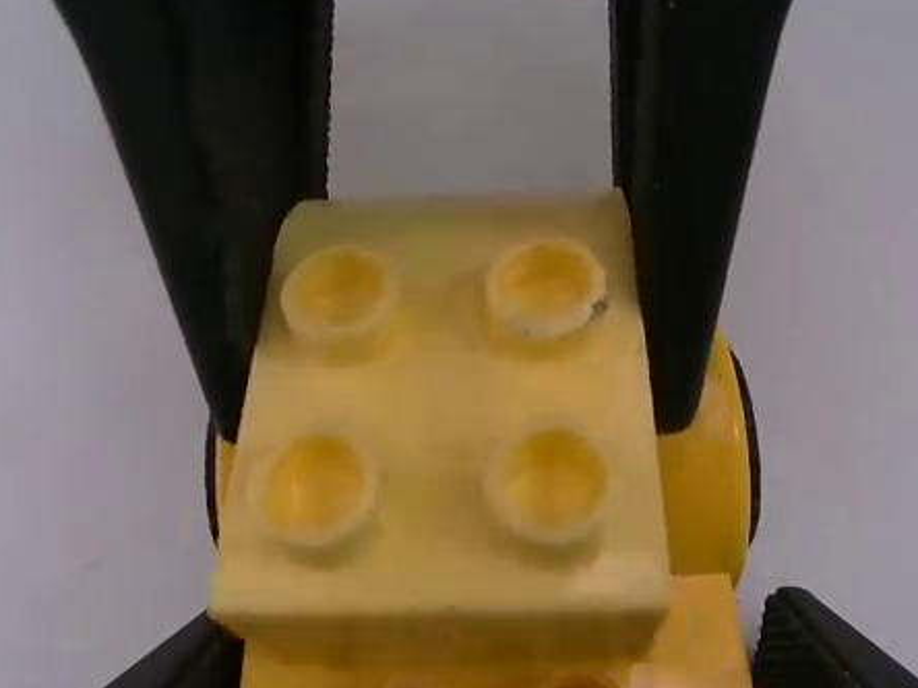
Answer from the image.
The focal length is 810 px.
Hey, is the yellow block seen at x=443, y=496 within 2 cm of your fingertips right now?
No
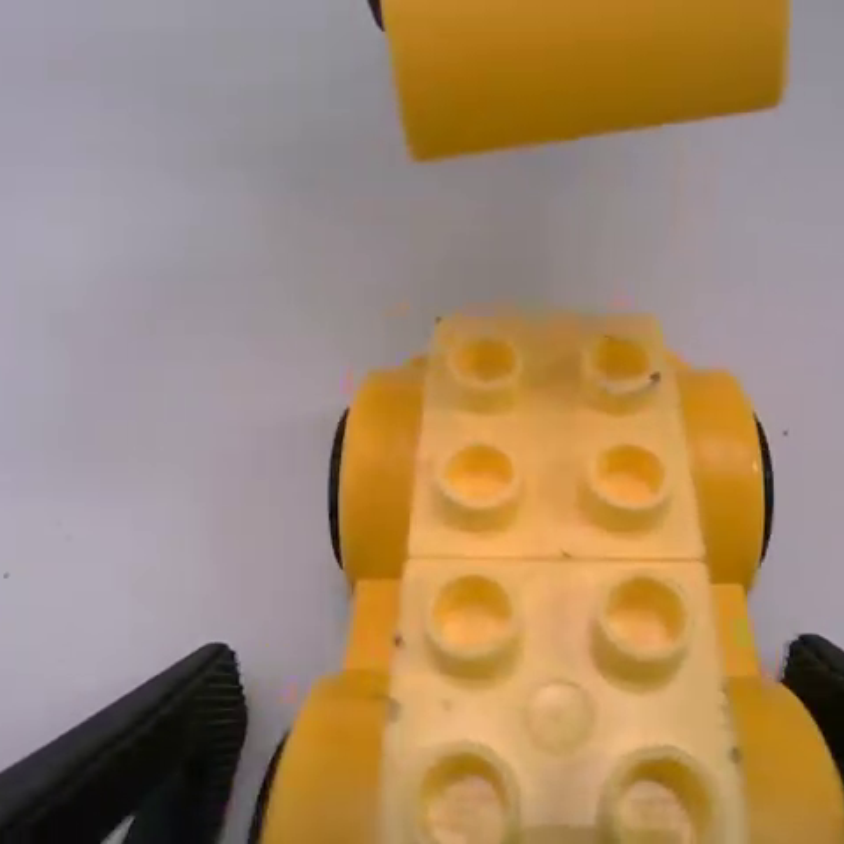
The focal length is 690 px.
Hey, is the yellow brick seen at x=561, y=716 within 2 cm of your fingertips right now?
No
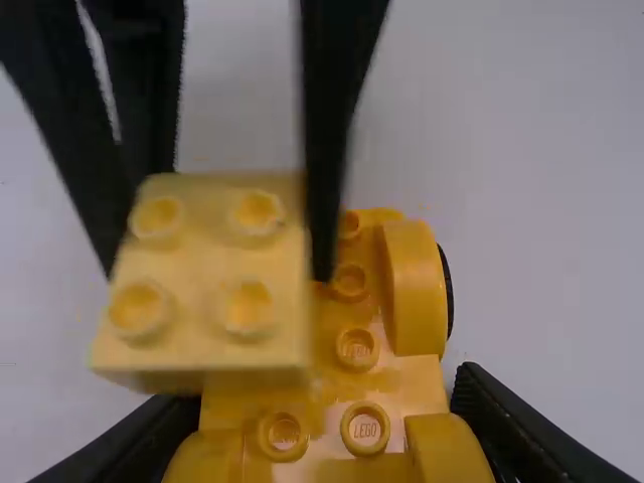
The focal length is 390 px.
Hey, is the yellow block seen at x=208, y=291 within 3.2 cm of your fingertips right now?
No
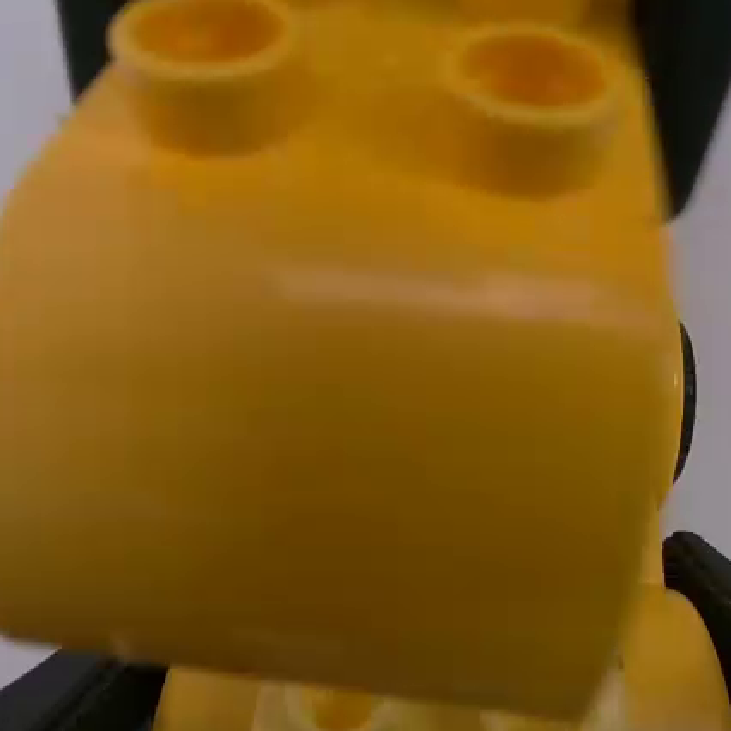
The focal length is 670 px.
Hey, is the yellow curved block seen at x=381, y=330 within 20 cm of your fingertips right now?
Yes
